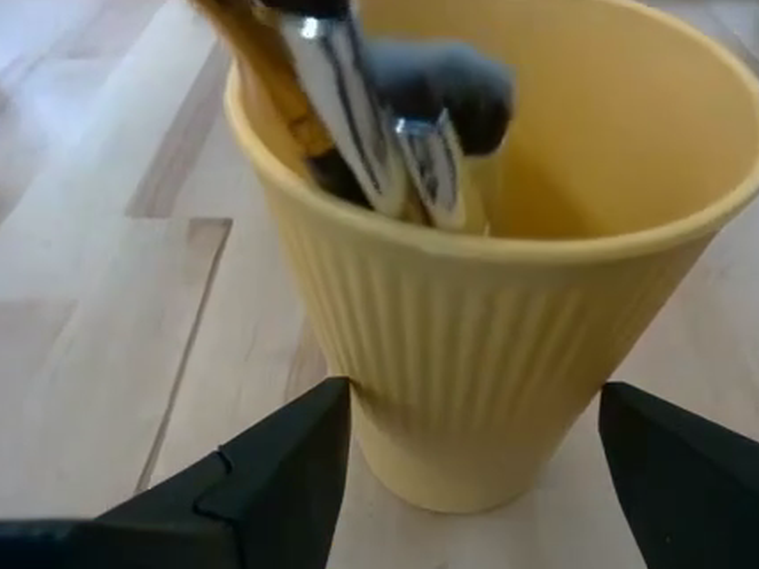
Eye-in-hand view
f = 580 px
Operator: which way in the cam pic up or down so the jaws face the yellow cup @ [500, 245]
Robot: up
